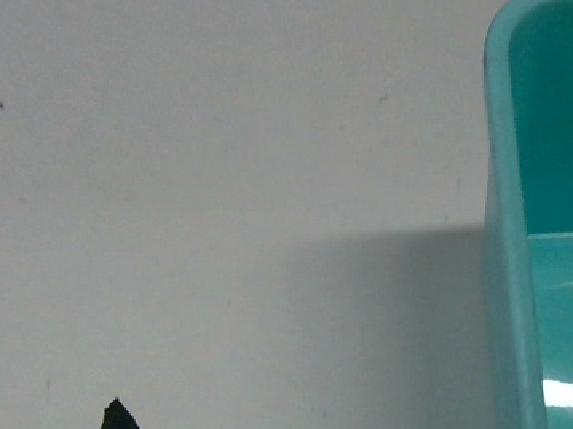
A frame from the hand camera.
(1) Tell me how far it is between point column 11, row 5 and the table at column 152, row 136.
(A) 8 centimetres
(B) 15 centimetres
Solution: A
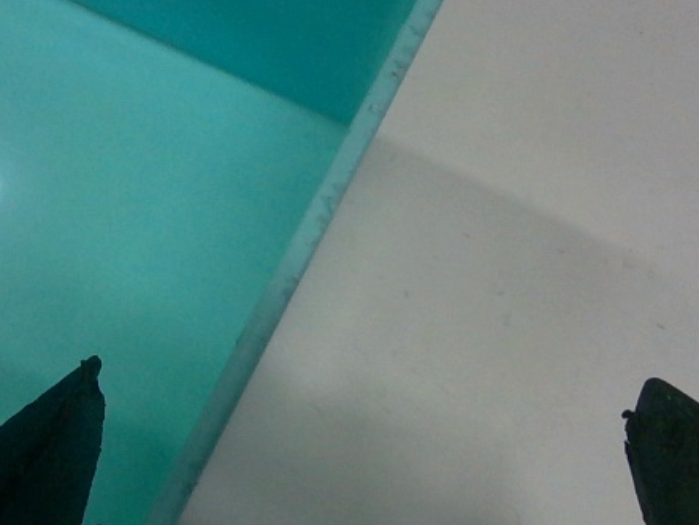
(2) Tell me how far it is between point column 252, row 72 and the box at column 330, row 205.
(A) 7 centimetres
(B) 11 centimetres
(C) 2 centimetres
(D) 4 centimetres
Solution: B
